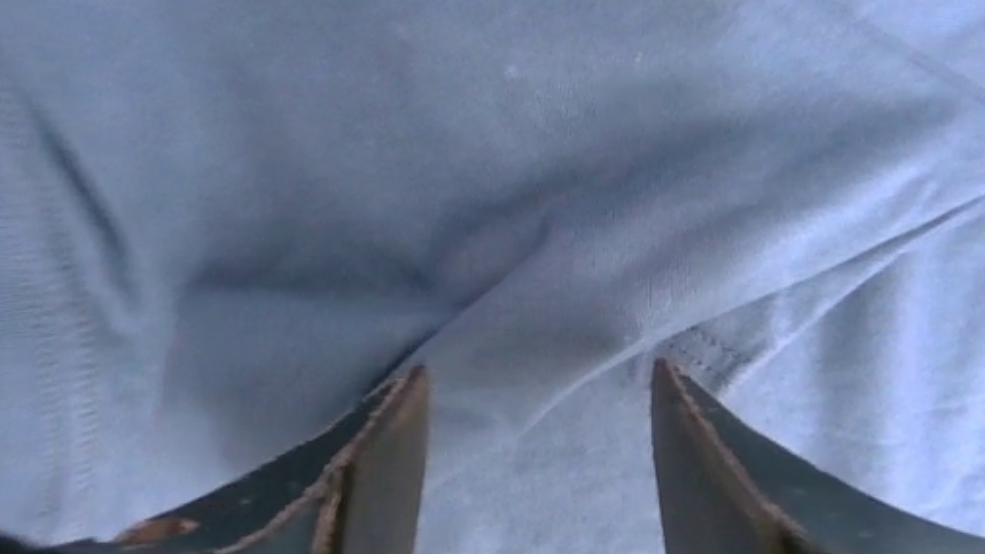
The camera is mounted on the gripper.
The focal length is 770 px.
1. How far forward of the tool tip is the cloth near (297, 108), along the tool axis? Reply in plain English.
Looks like 42 mm.
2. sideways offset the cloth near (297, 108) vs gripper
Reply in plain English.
47 mm to the left.
